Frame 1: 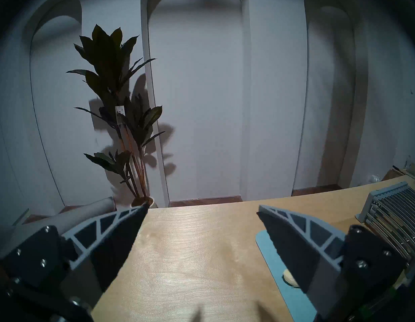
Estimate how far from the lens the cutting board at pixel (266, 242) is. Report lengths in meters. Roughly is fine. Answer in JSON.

{"value_m": 0.3}

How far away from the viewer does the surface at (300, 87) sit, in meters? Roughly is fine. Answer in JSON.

{"value_m": 1.3}

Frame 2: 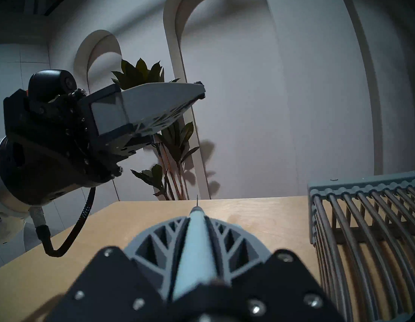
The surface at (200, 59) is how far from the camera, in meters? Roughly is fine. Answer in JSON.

{"value_m": 1.5}

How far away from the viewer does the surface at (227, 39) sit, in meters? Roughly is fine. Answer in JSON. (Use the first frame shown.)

{"value_m": 1.3}

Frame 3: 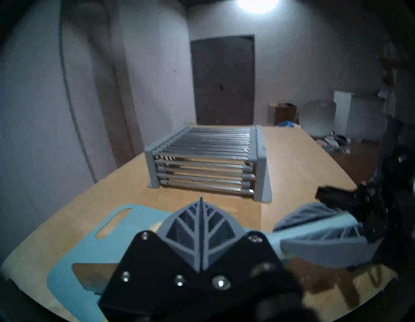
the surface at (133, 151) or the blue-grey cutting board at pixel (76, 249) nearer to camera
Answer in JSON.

{"value": "blue-grey cutting board at pixel (76, 249)"}

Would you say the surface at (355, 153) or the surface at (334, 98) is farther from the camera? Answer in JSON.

{"value": "surface at (334, 98)"}

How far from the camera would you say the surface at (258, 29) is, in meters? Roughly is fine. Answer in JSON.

{"value_m": 3.1}

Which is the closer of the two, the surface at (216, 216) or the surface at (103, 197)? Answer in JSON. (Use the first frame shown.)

{"value": "surface at (216, 216)"}

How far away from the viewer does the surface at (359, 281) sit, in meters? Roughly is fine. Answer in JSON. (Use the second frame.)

{"value_m": 0.1}

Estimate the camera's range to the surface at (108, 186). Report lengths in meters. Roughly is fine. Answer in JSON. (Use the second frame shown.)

{"value_m": 2.2}

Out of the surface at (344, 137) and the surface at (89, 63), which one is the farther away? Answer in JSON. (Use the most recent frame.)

{"value": "surface at (344, 137)"}

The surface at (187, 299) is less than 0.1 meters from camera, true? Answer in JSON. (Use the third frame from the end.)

{"value": false}

